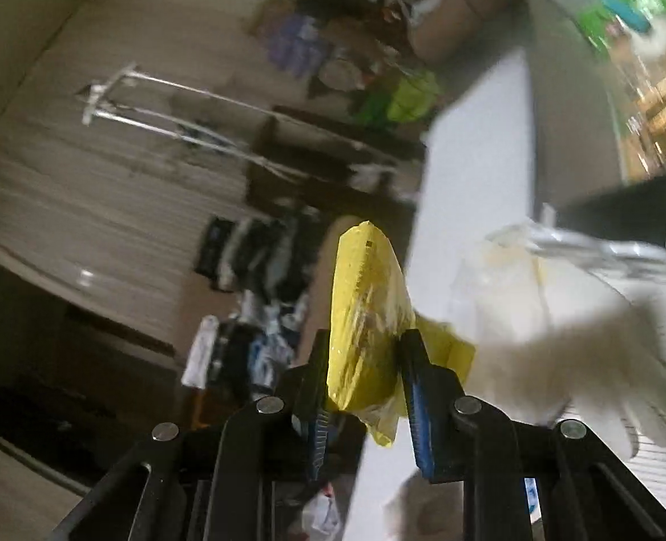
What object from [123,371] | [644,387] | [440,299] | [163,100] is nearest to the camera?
[644,387]

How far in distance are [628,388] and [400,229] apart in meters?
0.946

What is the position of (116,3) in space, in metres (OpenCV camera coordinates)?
(-1.503, -1.685, 1.468)

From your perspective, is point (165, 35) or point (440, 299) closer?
point (440, 299)

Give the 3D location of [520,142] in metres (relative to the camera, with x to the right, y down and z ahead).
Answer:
(0.216, -0.147, 0.345)

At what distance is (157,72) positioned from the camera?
155.5 centimetres

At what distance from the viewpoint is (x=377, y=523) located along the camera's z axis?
0.411m

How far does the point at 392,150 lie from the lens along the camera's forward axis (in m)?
1.399

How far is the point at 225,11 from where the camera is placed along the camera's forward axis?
1683mm

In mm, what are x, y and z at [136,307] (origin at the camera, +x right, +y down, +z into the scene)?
(-961, 196, 1515)

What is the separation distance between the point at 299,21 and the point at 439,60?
969 mm

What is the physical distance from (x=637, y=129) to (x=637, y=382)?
0.629 ft

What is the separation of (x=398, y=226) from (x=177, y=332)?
104.8 centimetres

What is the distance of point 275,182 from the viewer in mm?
1302

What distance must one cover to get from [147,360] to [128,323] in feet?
5.461

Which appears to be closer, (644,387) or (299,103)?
(644,387)

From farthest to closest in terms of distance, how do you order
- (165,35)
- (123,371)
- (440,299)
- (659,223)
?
(123,371)
(165,35)
(440,299)
(659,223)

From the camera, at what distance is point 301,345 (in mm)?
1034

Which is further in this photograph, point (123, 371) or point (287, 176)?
point (123, 371)

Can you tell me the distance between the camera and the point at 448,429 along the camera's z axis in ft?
0.250

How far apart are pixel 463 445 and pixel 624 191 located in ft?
0.388

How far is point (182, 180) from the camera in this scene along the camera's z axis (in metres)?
1.570

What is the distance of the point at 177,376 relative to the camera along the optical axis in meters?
2.967
